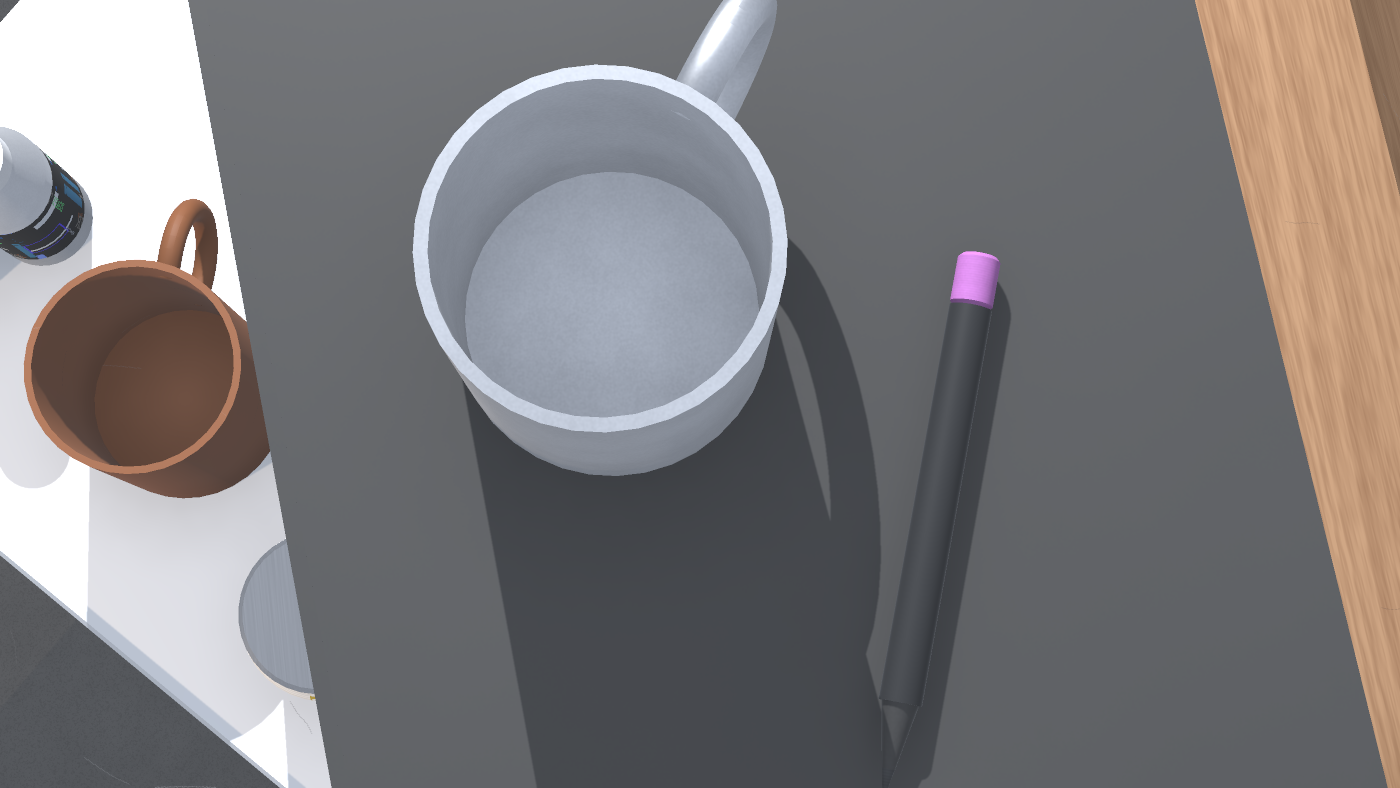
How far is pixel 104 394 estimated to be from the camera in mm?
1030

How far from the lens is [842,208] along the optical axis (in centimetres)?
55.0

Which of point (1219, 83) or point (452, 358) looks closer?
point (452, 358)

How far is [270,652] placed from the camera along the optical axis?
0.909 meters

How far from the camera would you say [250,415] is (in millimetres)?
965

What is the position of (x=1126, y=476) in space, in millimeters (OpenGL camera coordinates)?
(102, -20, -541)

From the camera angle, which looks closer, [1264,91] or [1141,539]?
[1141,539]

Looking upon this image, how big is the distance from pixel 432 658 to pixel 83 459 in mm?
434

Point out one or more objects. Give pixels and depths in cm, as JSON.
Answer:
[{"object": "mug", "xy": [150, 370], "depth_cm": 103.2}]

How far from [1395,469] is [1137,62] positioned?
20.8 cm

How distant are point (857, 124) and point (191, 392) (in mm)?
552

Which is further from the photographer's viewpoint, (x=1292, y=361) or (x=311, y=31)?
(x=1292, y=361)

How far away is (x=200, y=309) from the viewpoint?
40.59 inches

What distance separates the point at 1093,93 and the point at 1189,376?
7.3 centimetres

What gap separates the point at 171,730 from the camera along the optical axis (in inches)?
76.57

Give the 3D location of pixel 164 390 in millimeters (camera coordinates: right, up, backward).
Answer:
(-243, 2, -1030)

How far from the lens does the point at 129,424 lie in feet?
3.373

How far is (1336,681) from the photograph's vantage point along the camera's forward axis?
53.5cm
